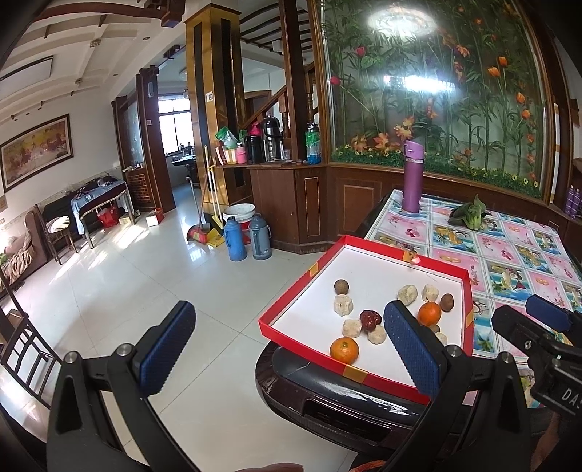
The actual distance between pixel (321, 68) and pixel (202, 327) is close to 1.91 m.
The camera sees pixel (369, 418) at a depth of 0.17 m.
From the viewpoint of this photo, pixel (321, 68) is 1.24 m away.
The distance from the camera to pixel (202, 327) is 1.21 m.
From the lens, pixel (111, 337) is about 1.07 m away.
